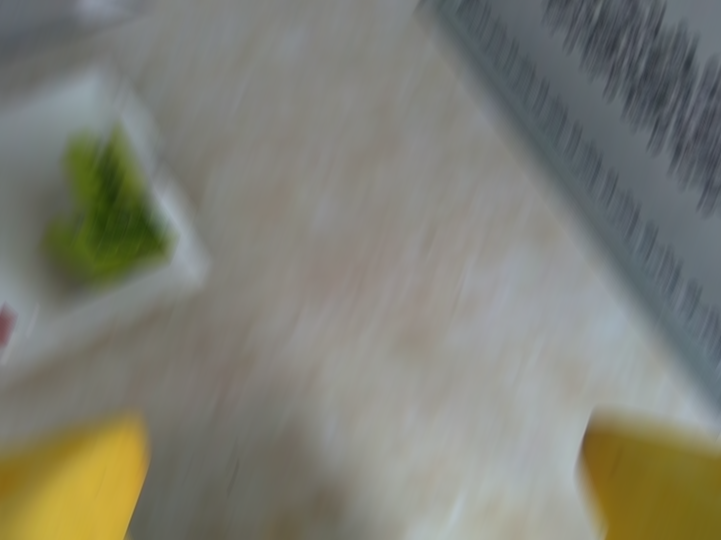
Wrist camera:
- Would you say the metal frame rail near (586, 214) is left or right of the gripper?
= right
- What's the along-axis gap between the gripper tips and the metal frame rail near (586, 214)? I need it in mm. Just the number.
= 331
